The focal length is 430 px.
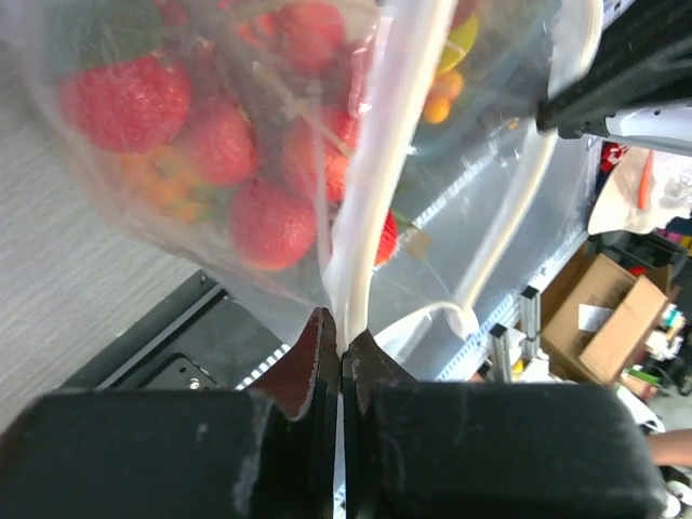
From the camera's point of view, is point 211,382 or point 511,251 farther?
point 511,251

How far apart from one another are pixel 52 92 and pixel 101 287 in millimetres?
143

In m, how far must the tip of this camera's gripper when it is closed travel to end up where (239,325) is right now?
0.30

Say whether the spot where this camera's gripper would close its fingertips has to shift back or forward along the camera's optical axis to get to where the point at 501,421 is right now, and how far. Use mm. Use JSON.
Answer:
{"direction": "back", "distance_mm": 117}

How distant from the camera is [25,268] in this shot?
286mm

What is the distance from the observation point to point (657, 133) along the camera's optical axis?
427 mm

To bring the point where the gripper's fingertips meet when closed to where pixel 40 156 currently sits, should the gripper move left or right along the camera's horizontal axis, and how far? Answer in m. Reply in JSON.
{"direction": "left", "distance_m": 0.192}

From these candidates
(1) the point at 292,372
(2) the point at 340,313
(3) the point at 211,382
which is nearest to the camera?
(1) the point at 292,372

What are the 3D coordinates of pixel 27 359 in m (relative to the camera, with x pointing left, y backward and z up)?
(0.236, -0.309, -0.072)

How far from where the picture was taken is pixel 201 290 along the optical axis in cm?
39.5

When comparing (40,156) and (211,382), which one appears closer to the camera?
(40,156)

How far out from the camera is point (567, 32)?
0.488ft

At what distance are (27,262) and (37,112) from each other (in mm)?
99

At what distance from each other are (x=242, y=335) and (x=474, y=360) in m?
0.58

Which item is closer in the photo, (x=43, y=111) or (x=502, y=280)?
(x=43, y=111)

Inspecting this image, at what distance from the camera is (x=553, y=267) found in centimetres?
96.4

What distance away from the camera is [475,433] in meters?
0.03

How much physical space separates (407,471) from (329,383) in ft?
0.19

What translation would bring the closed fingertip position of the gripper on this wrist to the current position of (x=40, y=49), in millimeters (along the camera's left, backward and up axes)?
(172, -91, 140)

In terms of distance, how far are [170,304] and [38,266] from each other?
0.11m

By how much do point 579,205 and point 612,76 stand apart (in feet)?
2.88

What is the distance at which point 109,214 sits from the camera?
308 mm

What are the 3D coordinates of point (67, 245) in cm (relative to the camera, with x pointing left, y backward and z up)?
(19.8, -29.8, 1.1)

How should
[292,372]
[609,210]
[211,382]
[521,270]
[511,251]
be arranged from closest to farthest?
[292,372], [211,382], [511,251], [521,270], [609,210]

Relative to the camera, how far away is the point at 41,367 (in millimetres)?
318

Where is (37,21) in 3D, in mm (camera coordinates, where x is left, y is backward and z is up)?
(176, -239, 137)

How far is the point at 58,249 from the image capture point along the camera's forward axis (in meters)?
0.29
